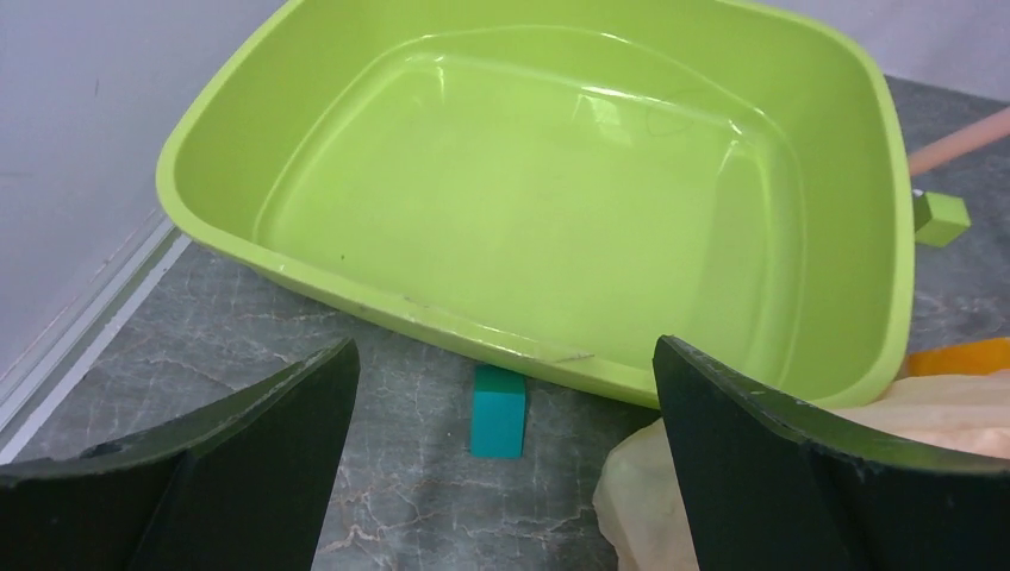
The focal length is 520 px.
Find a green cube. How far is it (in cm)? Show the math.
Position in the image: (941, 213)
Edges: (942, 194), (942, 246)
Apparent span = 246 - 194 = 52 px
True span ≈ 3.6 cm
Depth = focal length · true span / apparent span = 520 · 3.6 / 52 = 36.0 cm
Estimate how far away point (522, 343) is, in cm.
20.2
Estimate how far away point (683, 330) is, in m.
0.294
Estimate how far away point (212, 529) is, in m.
0.076
